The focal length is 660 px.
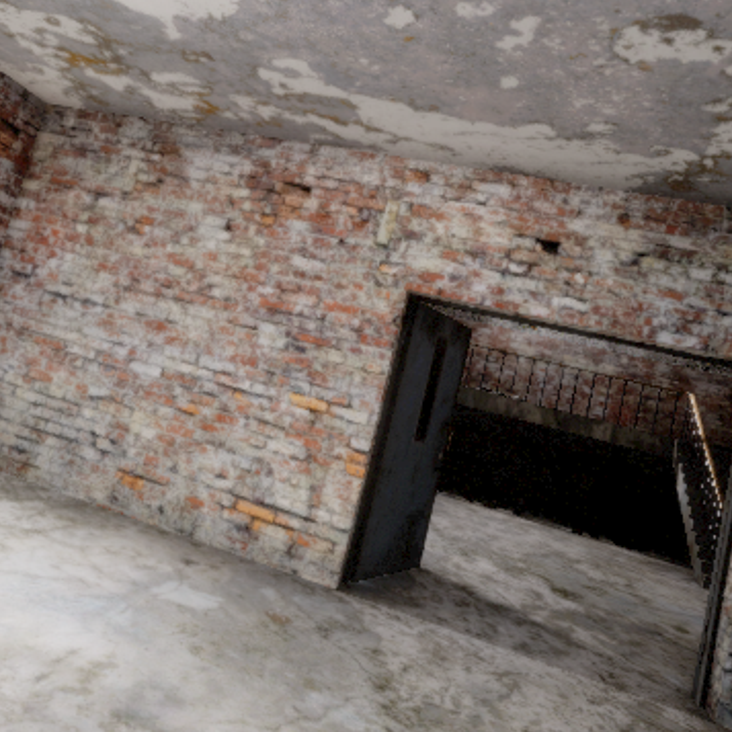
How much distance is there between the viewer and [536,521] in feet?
35.9

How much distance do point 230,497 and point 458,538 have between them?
3.68m

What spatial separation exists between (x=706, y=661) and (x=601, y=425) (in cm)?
734

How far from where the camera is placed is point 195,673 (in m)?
3.11

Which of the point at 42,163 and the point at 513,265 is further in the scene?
the point at 42,163

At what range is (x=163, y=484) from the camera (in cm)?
511

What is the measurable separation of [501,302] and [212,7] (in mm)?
2751

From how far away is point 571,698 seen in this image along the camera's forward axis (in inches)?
164

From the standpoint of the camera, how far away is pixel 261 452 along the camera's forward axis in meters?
5.00

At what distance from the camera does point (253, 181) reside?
202 inches

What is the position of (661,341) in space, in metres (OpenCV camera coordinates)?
(1.95, -0.20, 4.60)

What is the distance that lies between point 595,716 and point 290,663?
1.76 metres

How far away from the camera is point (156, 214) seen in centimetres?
526

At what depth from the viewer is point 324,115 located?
14.6 ft

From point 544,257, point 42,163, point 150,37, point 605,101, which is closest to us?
point 605,101

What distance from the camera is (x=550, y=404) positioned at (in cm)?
1343

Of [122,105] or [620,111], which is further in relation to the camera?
[122,105]

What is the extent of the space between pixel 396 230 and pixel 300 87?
134 cm

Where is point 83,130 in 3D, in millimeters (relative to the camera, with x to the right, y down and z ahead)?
(-2530, -2110, 5431)

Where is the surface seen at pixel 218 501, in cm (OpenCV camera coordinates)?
(-114, 99, 503)

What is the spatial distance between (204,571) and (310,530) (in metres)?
0.83

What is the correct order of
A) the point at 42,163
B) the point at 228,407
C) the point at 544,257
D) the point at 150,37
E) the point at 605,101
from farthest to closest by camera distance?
the point at 42,163, the point at 228,407, the point at 544,257, the point at 150,37, the point at 605,101
